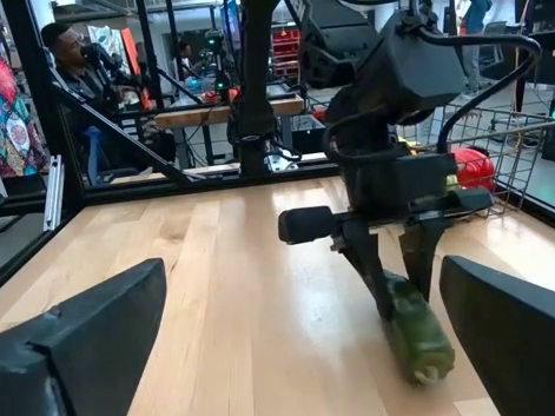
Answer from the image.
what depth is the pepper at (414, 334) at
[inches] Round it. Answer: 11
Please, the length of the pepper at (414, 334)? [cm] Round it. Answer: 9
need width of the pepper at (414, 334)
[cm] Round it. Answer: 4
